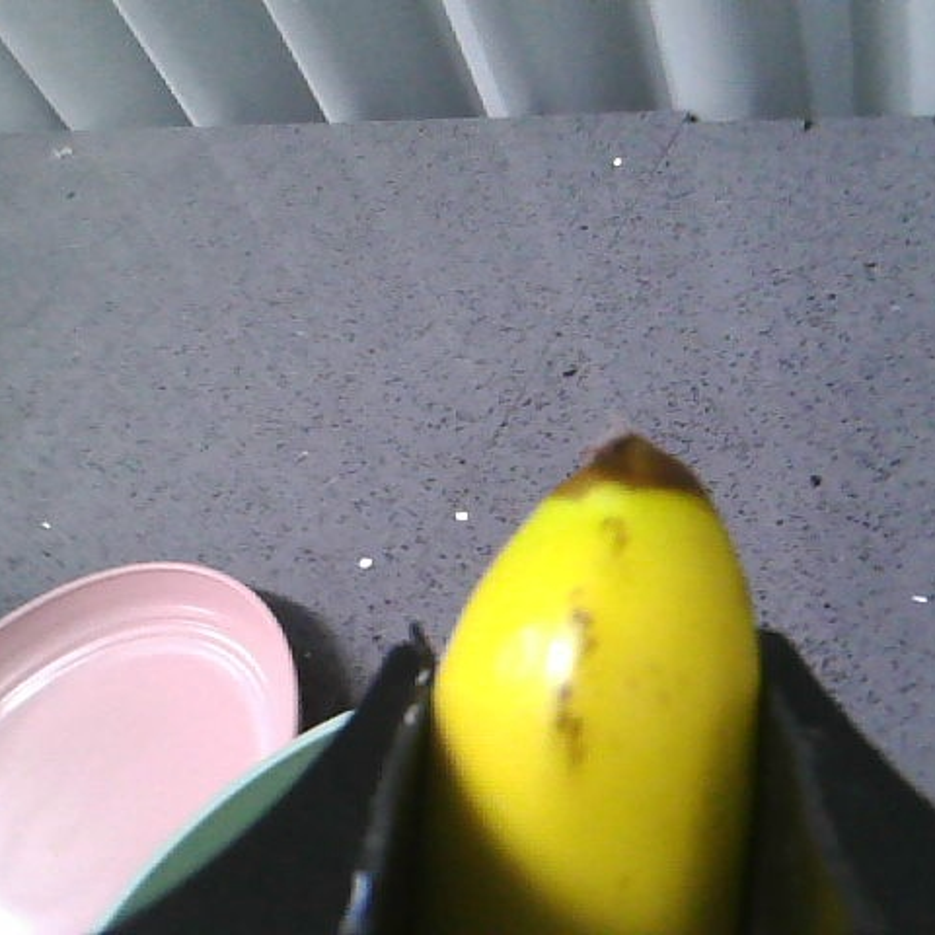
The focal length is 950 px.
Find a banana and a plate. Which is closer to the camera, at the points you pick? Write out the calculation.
Banana: at (591, 784), depth ≈ 8.8 cm
Plate: at (110, 706), depth ≈ 38.0 cm
Comparison: 8.8 < 38.0
Closer to the camera: banana
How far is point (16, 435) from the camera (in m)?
0.548
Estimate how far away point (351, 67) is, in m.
0.639
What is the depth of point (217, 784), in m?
0.341
